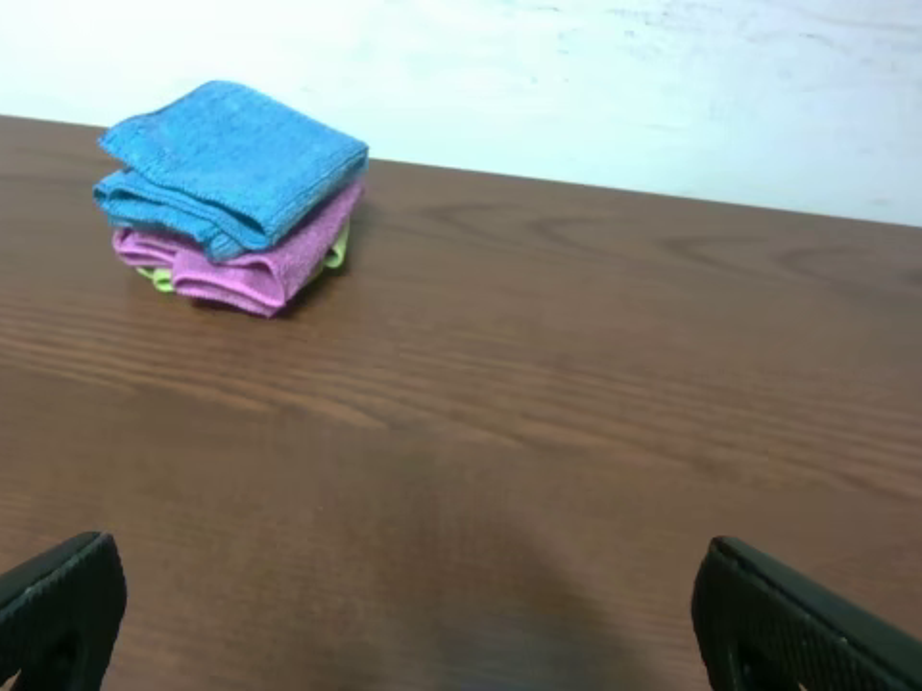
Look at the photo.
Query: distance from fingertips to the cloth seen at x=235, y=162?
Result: Roughly 33.4 cm
